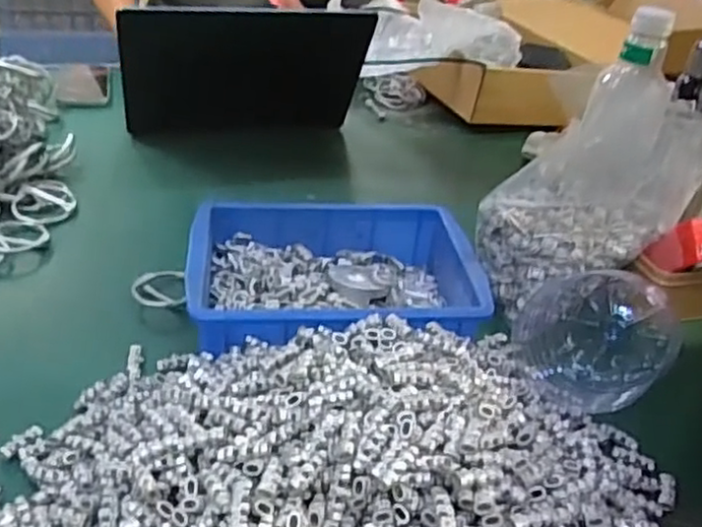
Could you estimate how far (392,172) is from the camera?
0.916 m

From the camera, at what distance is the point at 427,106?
106.5 cm

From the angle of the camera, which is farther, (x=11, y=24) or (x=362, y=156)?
(x=11, y=24)

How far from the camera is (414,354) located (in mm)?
483

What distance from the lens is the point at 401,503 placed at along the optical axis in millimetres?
383

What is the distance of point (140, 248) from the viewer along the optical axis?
0.694 metres

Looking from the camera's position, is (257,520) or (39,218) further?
(39,218)

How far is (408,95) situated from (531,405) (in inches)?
26.80

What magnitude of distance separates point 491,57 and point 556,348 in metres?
0.576

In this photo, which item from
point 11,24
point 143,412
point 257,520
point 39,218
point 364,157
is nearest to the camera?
point 257,520

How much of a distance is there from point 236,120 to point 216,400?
56.6 cm

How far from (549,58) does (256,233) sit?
2.184 feet

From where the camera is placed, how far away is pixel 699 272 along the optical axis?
25.14 inches

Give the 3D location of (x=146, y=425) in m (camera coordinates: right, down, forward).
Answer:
(-0.133, 0.105, 0.447)

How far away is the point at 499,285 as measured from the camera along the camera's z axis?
2.127 feet

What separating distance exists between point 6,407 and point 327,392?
254 mm

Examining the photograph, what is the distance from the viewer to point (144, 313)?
2.011 ft

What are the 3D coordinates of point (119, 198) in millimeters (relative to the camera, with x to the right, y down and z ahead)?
(-259, -73, 771)

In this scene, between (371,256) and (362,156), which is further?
(362,156)

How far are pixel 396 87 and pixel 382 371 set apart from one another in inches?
28.14

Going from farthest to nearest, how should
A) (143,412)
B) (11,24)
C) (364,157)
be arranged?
(11,24)
(364,157)
(143,412)

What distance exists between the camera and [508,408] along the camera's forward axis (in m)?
0.444

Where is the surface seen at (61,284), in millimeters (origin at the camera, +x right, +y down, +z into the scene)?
(-270, 19, 642)
